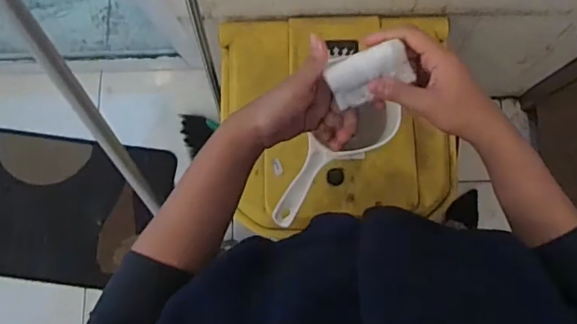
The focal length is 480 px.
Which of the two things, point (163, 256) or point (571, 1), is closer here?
point (163, 256)

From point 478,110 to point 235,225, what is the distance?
51.4 centimetres

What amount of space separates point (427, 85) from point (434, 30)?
1.600 ft

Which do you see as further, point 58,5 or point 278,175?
point 58,5

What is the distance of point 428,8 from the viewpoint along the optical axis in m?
0.820

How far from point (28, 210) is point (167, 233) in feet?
3.798

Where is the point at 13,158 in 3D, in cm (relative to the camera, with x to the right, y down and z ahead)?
(-77.4, -1.3, 145.6)

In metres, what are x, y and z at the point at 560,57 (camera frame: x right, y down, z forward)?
(0.656, -0.252, 1.090)

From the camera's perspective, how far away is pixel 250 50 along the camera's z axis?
859mm

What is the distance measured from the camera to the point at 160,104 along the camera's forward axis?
1425mm

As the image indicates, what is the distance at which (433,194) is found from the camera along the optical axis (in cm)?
79.7

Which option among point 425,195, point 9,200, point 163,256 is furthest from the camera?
point 9,200

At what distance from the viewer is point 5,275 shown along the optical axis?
1.386 meters

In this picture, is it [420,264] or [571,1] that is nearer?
[420,264]

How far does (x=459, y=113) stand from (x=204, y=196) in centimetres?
23.3

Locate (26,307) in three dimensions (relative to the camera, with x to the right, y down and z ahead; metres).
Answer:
(-0.731, 0.406, 1.477)

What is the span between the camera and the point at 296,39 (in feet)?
2.776

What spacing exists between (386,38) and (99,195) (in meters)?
1.191

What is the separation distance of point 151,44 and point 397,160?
952 mm

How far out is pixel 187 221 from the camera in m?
0.429

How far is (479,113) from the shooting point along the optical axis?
397 mm

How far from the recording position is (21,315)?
57.76 inches

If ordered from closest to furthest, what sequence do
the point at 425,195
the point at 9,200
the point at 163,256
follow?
the point at 163,256, the point at 425,195, the point at 9,200
